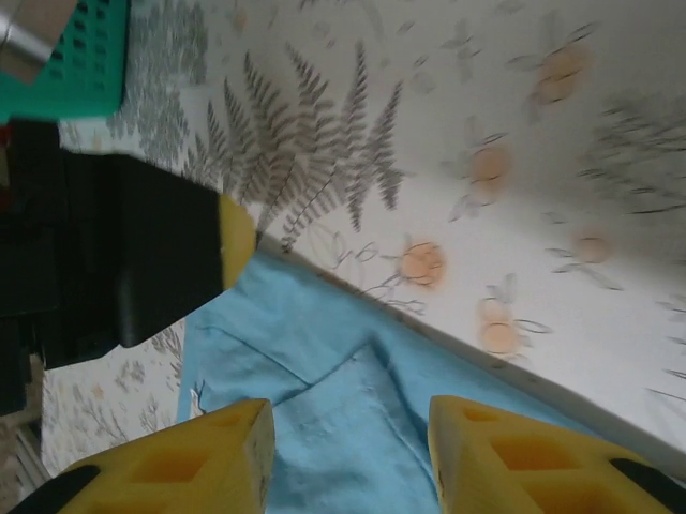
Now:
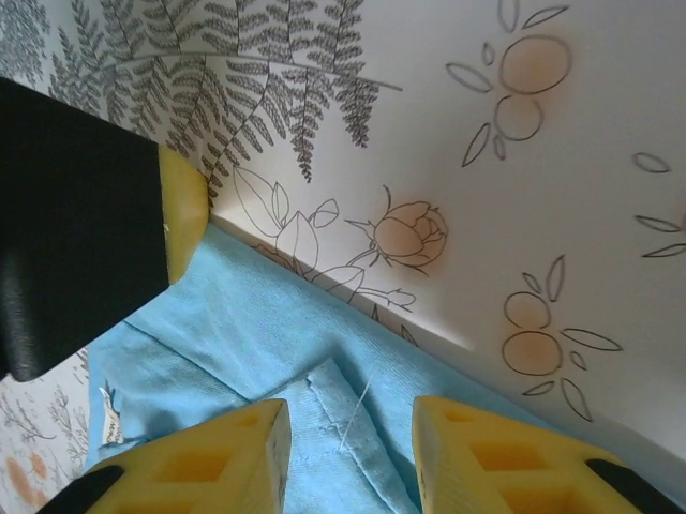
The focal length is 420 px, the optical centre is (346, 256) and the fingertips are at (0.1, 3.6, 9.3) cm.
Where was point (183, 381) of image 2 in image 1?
[263, 372]
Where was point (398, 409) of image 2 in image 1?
[412, 379]
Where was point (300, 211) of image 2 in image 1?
[352, 251]
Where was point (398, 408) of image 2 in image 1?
[412, 378]
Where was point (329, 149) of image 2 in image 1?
[372, 211]
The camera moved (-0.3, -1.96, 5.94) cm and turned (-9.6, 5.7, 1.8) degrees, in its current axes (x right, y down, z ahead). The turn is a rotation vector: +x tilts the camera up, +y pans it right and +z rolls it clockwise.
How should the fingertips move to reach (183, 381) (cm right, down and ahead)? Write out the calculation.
Match in image 1: (263, 372)
Lens distortion: small
With the camera's turn undone = (263, 372) rotated by (9.6, -5.7, -1.8) degrees = (225, 304)
Parallax in y = 304 − 381 = -77 px
Pixels from centre = 304 − 256 = 48 px
Depth = (focal length × move down − pixels from centre × move ahead) / parallax = (420 × (-1.96) − 48 × 5.94) / (-77) = (-823.2 − 285.12) / (-77) = -1108.32 / (-77) = 14.4 cm
Right of the camera = (x − centre x) × depth / focal length = (183 − 346) × 14.4 / 420 = -5.6 cm
Down from the camera = (y − centre y) × depth / focal length = (381 − 256) × 14.4 / 420 = 4.3 cm
Offset = (right, down, depth) − fingertips = (-5.6, 4.3, 14.4) − (0.1, 3.6, 9.3) = (-5.7, 0.7, 5.1) cm
Is that point where the fingertips would close? no
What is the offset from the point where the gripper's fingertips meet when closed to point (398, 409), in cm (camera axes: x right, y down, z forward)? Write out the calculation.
Match in image 1: (412, 379)
Lens distortion: small
With the camera's turn undone = (412, 379) rotated by (9.6, -5.7, -1.8) degrees = (371, 303)
Parallax in y = 303 − 409 = -106 px
Pixels from centre = 303 − 256 = 47 px
Depth = (focal length × move down − pixels from centre × move ahead) / parallax = (420 × (-1.96) − 47 × 5.94) / (-106) = (-823.2 − 279.18) / (-106) = -1102.38 / (-106) = 10.4 cm
Right of the camera = (x − centre x) × depth / focal length = (398 − 346) × 10.4 / 420 = 1.3 cm
Down from the camera = (y − centre y) × depth / focal length = (409 − 256) × 10.4 / 420 = 3.8 cm
Offset = (right, down, depth) − fingertips = (1.3, 3.8, 10.4) − (0.1, 3.6, 9.3) = (1.2, 0.2, 1.1) cm
Is that point where the fingertips would close? maybe
